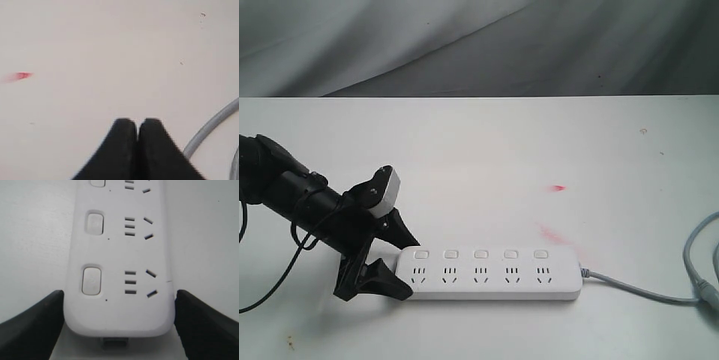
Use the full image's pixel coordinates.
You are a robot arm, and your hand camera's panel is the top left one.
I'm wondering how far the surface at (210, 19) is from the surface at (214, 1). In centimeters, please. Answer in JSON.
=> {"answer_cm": 4.4}
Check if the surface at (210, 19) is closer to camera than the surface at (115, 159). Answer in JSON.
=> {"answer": false}
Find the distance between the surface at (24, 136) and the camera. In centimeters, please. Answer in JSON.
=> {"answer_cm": 38.4}
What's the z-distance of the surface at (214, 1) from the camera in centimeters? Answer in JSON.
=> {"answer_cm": 52.3}
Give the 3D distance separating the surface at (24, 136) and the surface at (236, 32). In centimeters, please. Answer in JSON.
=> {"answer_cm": 26.0}
